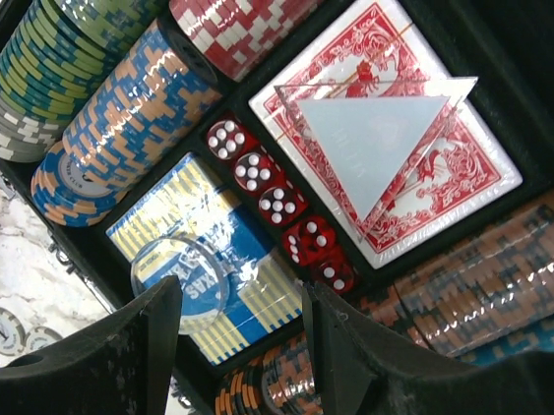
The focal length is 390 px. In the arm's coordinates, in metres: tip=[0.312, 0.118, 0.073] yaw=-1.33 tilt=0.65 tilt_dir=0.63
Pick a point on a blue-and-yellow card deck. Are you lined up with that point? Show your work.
Blue-and-yellow card deck: pixel (240, 241)
Spot straight below the gripper: (264, 262)
Error right in the picture ≈ -0.011 m
Error up in the picture ≈ 0.010 m
Picture right, in the arm's axes = (cos(yaw), sin(yaw)) = (cos(-1.33), sin(-1.33)) = (0.238, -0.971)
Picture up, in the arm's axes = (-sin(yaw), cos(yaw)) = (0.971, 0.238)
Move = error right × picture right + error up × picture up = -0.011 × (0.238, -0.971) + 0.010 × (0.971, 0.238) = (0.007, 0.013) m
New position = tip + move = (0.312, 0.118) + (0.007, 0.013) = (0.319, 0.131) m
Distance to move = √(0.007² + 0.013²) = 0.015 m
Lined up (within 0.02 m)? 0.015 < 0.02, so yes
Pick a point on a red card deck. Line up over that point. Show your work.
Red card deck: pixel (471, 169)
Spot straight below the gripper: (264, 262)
Error right in the picture ≈ 0.082 m
Error up in the picture ≈ 0.044 m
Picture right, in the arm's axes = (cos(yaw), sin(yaw)) = (cos(-1.33), sin(-1.33)) = (0.238, -0.971)
Picture up, in the arm's axes = (-sin(yaw), cos(yaw)) = (0.971, 0.238)
Move = error right × picture right + error up × picture up = 0.082 × (0.238, -0.971) + 0.044 × (0.971, 0.238) = (0.062, -0.069) m
New position = tip + move = (0.312, 0.118) + (0.062, -0.069) = (0.374, 0.049) m
Distance to move = √(0.062² + (-0.069)²) = 0.093 m
Lined up to begin with (within 0.02 m)? 0.093 ≥ 0.02, so no
